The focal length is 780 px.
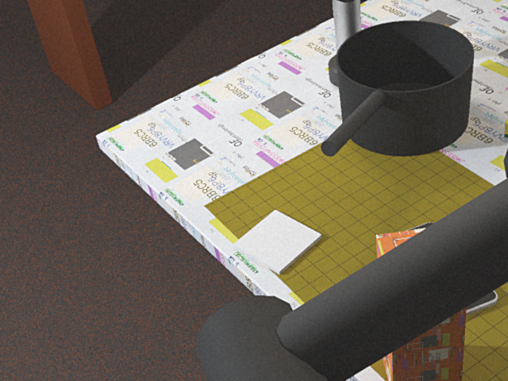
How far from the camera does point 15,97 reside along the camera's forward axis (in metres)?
2.834

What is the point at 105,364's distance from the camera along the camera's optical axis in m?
1.850

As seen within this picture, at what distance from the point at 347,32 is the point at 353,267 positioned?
430mm

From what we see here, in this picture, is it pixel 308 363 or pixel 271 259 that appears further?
pixel 271 259

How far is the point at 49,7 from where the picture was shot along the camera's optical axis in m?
2.570

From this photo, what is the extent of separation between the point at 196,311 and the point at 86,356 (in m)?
0.285

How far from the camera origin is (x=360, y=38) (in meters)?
1.222

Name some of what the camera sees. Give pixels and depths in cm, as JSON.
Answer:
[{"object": "tile", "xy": [277, 241], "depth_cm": 104.3}]

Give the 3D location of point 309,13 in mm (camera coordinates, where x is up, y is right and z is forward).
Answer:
(684, 213, 3022)

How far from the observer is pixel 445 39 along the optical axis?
1205 millimetres

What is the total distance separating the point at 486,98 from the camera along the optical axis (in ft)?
4.054

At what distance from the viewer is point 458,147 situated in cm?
115.3

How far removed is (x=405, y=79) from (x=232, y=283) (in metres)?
0.875

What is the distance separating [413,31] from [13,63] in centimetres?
216.0

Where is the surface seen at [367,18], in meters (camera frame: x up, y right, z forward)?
(0.324, 0.213, 1.476)

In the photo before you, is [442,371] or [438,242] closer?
[438,242]

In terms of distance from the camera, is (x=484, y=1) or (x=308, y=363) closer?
(x=308, y=363)

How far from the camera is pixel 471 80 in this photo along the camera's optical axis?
1132mm
